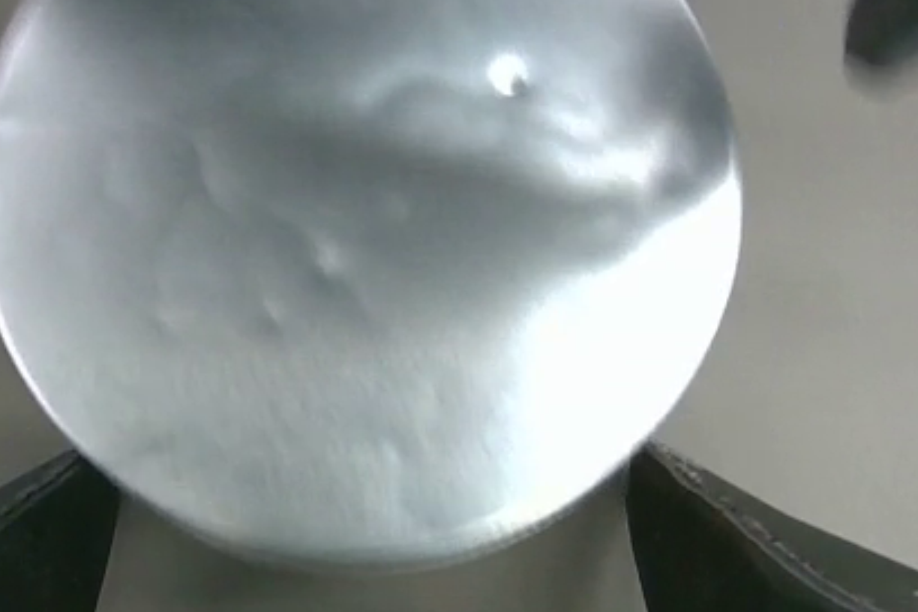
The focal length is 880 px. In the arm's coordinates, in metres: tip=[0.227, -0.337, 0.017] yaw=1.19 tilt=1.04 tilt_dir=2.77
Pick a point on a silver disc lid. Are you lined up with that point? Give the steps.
Silver disc lid: pixel (358, 185)
Spot straight below the gripper: (368, 456)
Gap right in the image: about 0.001 m
Gap up in the image: about 0.026 m
Image right, in the arm's axes = (cos(yaw), sin(yaw)) = (cos(1.19), sin(1.19)) = (0.372, 0.928)
Image up, in the arm's axes = (-sin(yaw), cos(yaw)) = (-0.928, 0.372)
Move = gap right * image right + gap up * image up = 0.001 * (0.372, 0.928) + 0.026 * (-0.928, 0.372) = (-0.024, 0.011) m
New position = tip + move = (0.227, -0.337) + (-0.024, 0.011) = (0.203, -0.326) m
Length of the move = sqrt((-0.024)^2 + 0.011^2) = 0.026 m
Lined up (within 0.02 m)? 0.026 >= 0.02, so no
